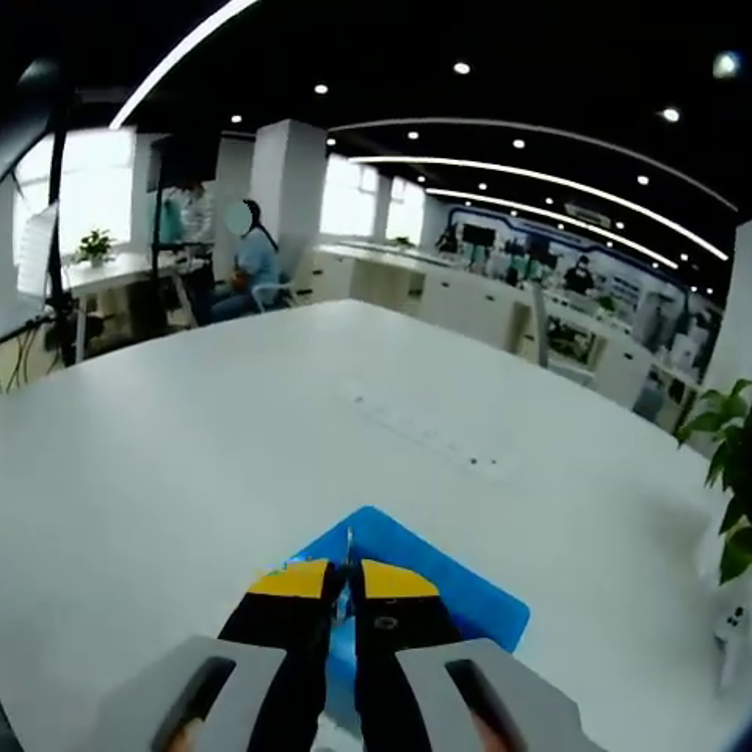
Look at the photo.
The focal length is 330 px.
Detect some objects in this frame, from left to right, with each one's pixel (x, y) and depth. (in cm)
1. white desk: [80, 278], 149.0 cm
2. green potted plant: [94, 248], 200.5 cm
3. computer monitor: [177, 160], 113.1 cm
4. office chair: [290, 256], 203.3 cm
5. white cabinet: [332, 274], 300.4 cm
6. white cabinet: [467, 304], 231.9 cm
7. blue tray: [477, 607], 21.0 cm
8. computer monitor: [483, 237], 417.2 cm
9. white desk: [492, 312], 221.3 cm
10. office chair: [582, 376], 118.1 cm

